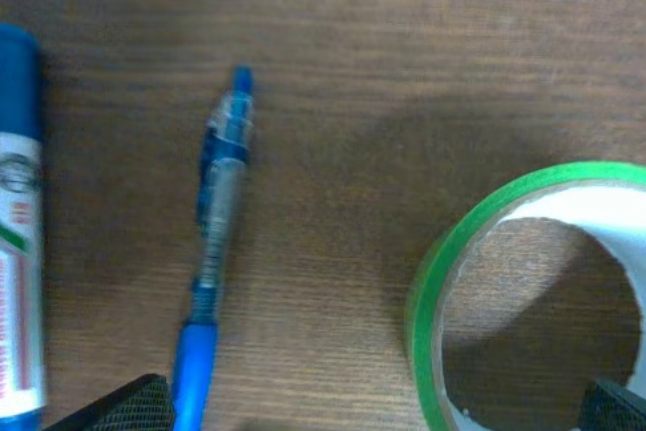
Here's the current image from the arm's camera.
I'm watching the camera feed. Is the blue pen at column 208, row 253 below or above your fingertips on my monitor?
Above.
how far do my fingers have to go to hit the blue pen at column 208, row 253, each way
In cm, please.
5.7 centimeters to the left; 0.7 centimeters up; 5.7 centimeters forward.
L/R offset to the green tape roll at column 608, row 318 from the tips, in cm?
8.0 centimeters to the right.
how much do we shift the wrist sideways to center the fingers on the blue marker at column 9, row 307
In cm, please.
12.0 centimeters to the left.
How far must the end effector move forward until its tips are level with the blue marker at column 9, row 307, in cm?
4.5 centimeters.
